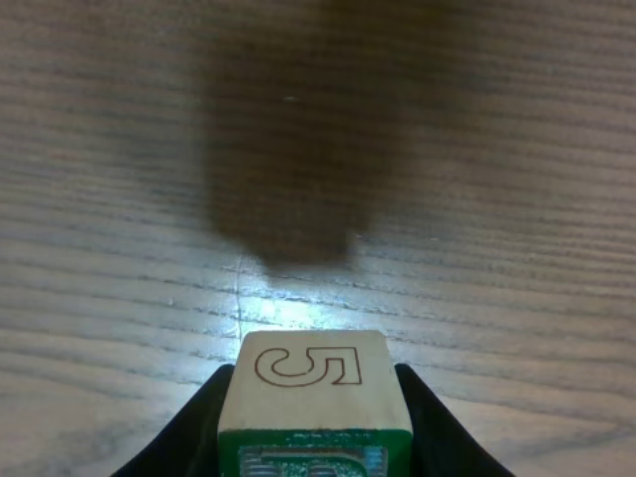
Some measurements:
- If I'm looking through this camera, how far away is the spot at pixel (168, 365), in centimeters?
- approx. 13.5 cm
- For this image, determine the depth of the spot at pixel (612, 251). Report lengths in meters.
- approx. 0.133 m
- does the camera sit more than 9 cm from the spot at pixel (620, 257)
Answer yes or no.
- yes
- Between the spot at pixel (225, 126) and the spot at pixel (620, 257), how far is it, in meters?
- approx. 0.125 m
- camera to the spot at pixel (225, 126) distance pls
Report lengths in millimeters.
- approx. 115 mm
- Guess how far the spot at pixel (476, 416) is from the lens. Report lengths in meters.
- approx. 0.147 m
